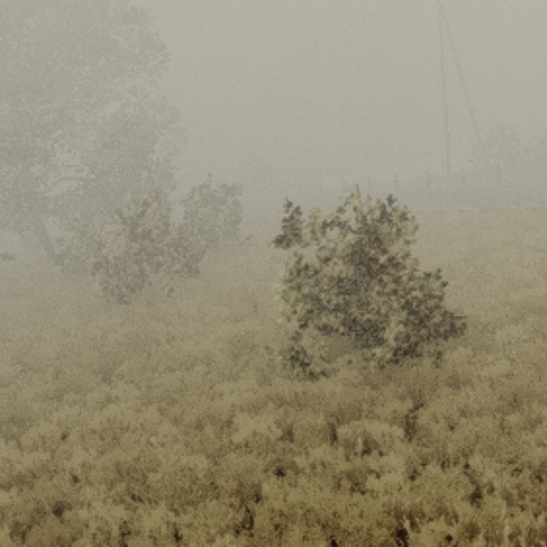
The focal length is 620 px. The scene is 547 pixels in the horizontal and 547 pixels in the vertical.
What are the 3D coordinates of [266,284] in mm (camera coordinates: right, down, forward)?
(-162, 390, 18069)

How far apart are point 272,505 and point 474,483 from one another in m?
2.27

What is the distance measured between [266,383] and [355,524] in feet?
15.3

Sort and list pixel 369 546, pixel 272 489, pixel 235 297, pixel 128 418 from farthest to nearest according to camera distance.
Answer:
pixel 235 297
pixel 128 418
pixel 272 489
pixel 369 546

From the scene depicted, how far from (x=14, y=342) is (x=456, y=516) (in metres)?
11.9

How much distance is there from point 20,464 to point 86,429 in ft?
3.91

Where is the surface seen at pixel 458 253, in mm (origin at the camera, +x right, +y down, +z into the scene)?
(5334, -510, 17705)

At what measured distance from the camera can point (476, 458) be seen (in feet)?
21.5

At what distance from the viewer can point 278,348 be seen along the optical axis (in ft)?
38.4

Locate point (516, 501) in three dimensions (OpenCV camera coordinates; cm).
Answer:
(244, 229, 592)

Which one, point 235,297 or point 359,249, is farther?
point 235,297

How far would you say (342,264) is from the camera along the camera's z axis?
30.4 ft

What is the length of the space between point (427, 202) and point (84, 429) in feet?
73.6

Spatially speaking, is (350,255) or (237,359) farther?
(237,359)

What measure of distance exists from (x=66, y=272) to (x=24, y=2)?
12.5m

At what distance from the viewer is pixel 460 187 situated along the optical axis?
3275 cm

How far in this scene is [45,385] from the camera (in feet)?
39.7

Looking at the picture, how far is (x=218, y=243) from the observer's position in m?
26.2

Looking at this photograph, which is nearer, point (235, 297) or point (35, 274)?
point (235, 297)

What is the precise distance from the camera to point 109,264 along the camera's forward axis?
60.7ft

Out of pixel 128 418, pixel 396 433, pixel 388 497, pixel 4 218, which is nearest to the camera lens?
pixel 388 497

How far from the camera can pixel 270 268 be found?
66.4 feet
